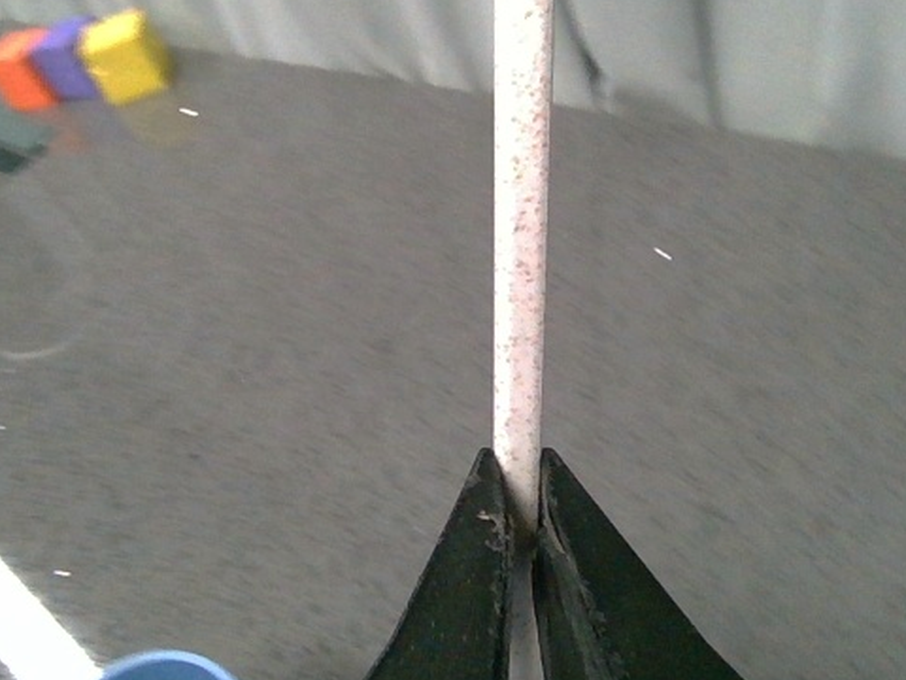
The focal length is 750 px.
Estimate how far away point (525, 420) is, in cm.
9.0
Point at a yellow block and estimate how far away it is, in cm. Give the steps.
Position in the image: (125, 57)
Opposite edges: (109, 18), (140, 97)
Apparent size = sqrt((140 - 109)**2 + (97 - 18)**2) = 85 px
Physical size ~ 8.4 cm
Depth = focal length * physical size / apparent size = 750 * 8.4 / 85 = 74.1 cm
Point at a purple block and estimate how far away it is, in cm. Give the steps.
Position in the image: (53, 55)
Opposite edges: (59, 23), (67, 98)
Apparent size = sqrt((67 - 59)**2 + (98 - 23)**2) = 75 px
Physical size ~ 7.8 cm
Depth = focal length * physical size / apparent size = 750 * 7.8 / 75 = 78.0 cm
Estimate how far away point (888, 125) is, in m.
0.42
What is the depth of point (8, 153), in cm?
80.4
